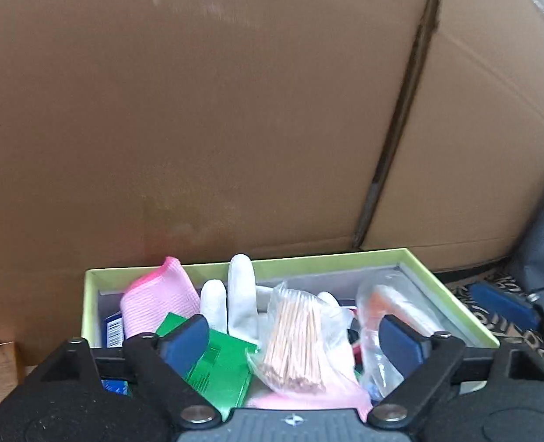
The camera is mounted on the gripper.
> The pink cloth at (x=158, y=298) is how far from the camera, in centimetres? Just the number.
19.1
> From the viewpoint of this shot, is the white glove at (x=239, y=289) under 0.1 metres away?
No.
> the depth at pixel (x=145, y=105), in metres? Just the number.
0.164
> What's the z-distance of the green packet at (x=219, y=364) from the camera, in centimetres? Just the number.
16.7
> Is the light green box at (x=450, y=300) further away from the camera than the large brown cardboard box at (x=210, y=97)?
Yes.
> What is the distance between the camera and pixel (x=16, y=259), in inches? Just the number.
6.4
